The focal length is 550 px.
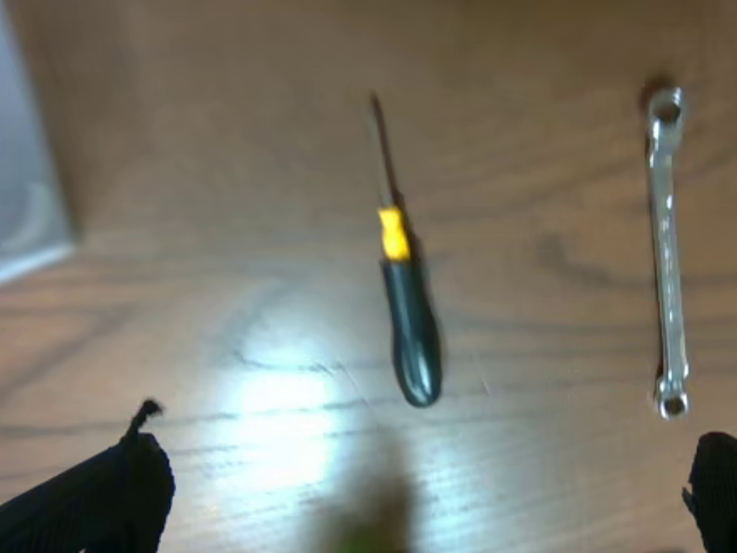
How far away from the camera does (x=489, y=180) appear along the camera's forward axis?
25.9cm

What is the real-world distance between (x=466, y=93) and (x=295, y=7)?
0.087 m

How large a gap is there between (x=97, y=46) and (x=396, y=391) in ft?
0.716

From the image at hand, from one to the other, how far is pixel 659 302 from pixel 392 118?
0.534ft

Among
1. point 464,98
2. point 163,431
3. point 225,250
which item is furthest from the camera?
point 163,431

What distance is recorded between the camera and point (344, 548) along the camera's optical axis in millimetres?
309

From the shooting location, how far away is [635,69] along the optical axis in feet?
0.796

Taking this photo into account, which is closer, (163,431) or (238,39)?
(238,39)

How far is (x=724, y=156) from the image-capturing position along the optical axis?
9.71 inches

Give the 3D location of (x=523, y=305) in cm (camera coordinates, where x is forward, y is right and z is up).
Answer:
(27.1, 7.9, -1.5)

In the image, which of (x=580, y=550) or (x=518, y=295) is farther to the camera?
(x=580, y=550)

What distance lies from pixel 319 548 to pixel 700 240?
0.265m

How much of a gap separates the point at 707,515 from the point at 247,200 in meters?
0.233

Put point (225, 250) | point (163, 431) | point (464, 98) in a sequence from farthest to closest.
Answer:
point (163, 431) → point (225, 250) → point (464, 98)

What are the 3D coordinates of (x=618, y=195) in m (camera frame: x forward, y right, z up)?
(0.255, 0.123, 0.040)

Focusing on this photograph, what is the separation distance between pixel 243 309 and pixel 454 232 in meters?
0.114

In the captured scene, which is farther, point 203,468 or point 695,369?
point 203,468

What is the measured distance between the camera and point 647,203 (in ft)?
0.837

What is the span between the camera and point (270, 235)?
27.5 centimetres

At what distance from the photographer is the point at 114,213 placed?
27.9 centimetres

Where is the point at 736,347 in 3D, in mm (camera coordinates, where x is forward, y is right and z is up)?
(265, 193, -38)

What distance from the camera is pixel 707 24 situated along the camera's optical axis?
23.6 cm

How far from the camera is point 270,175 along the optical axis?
0.881ft
